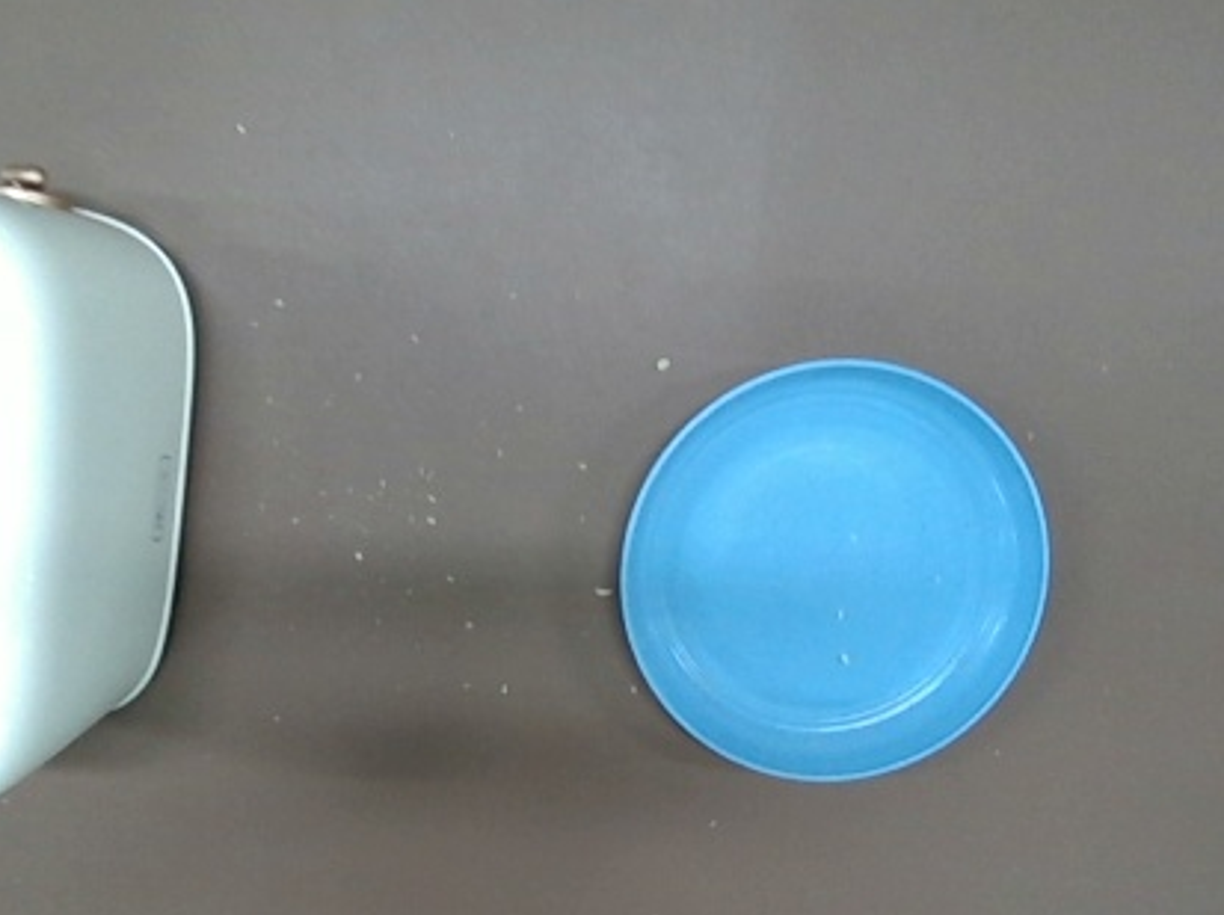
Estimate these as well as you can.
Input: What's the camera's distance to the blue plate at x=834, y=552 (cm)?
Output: 54.5
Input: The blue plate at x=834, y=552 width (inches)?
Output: 7.8
